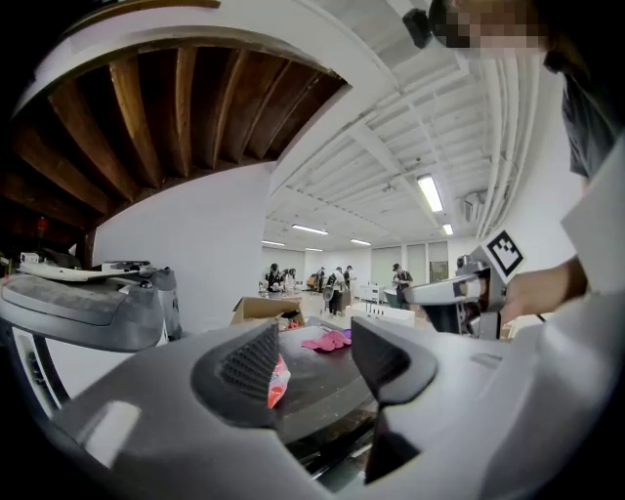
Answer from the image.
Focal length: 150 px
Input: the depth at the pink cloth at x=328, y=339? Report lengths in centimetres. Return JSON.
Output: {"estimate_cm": 58.4}
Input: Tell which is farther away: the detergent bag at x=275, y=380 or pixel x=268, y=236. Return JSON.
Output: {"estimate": "pixel x=268, y=236"}
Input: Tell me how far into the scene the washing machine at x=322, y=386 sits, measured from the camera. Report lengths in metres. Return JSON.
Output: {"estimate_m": 0.324}
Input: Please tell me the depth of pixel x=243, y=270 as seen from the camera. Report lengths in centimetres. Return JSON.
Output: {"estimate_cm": 149.3}
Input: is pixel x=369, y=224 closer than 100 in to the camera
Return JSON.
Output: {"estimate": false}
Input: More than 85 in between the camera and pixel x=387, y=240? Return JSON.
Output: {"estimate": true}
